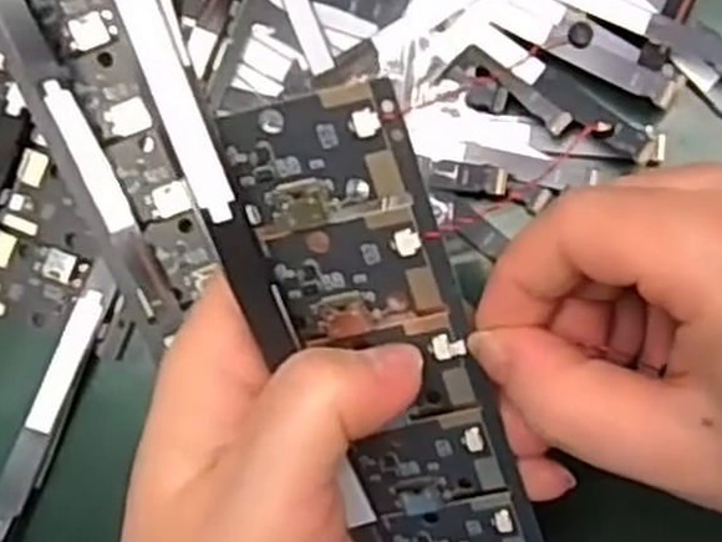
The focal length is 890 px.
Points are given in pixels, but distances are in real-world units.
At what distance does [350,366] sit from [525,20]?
4.47 inches

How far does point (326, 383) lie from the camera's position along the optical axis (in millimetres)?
156

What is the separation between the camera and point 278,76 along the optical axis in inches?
9.71

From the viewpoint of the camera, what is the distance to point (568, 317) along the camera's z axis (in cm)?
16.4

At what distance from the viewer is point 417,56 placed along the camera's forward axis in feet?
0.763

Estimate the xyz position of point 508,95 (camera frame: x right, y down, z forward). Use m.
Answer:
(0.039, -0.045, 0.227)

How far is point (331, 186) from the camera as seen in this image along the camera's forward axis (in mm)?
163

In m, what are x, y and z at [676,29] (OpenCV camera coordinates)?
(0.081, -0.062, 0.219)

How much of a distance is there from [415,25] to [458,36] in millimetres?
12

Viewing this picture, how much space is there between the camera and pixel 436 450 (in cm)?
18.4

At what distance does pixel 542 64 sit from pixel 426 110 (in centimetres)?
3.2

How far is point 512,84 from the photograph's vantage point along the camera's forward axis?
226mm

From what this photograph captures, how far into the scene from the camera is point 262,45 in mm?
247

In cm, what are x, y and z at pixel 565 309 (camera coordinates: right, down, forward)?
(3.9, 0.7, 16.4)

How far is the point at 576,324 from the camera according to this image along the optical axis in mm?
163
